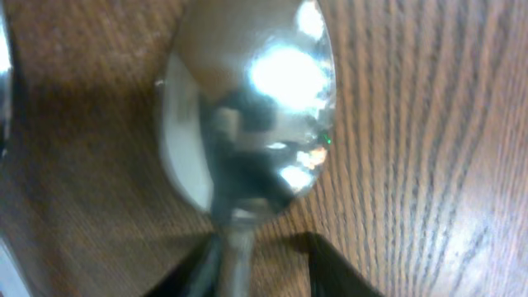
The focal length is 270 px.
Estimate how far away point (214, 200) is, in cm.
8.4
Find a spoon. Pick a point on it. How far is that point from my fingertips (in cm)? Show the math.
Where the fingertips would meet: at (261, 245), depth ≈ 9.5 cm
Spoon: at (248, 83), depth ≈ 6.9 cm
Forward = object depth − fingertip depth = 6.9 − 9.5 = -2.6 cm
Right of the fingertips ≈ -0.3 cm
Down from the fingertips ≈ -5.1 cm
Straight-line distance = √(forward² + right² + down²) = √((-2.6)² + (-0.3)² + (-5.1)²) = 5.7 cm
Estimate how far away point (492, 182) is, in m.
0.088
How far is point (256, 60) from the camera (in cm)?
6.7
